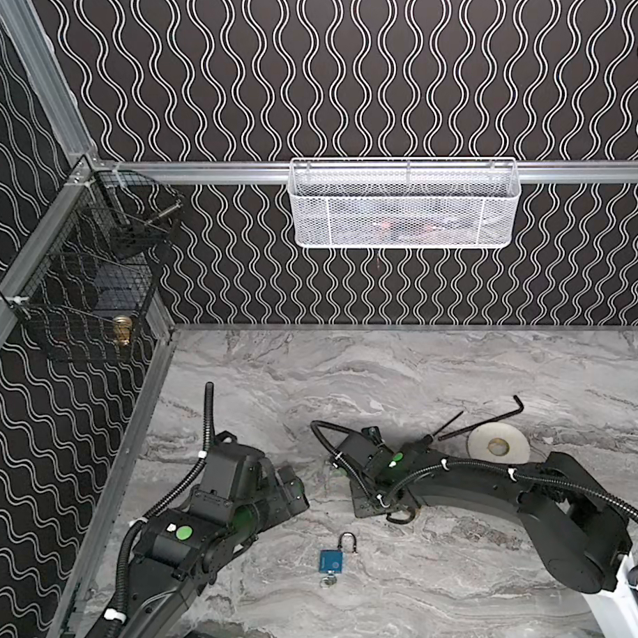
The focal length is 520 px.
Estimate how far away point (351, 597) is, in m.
0.85
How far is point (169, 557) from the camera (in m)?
0.52
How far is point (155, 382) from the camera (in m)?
1.15
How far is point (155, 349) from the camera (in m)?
1.25
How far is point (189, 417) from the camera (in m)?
1.06
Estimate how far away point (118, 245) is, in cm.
93.7
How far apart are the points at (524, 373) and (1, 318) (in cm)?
94.1
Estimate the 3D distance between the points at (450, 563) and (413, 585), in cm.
7.3
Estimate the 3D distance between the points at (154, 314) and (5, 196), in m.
0.46
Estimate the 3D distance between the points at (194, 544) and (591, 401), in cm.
85.7
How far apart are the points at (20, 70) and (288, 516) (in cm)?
78.6
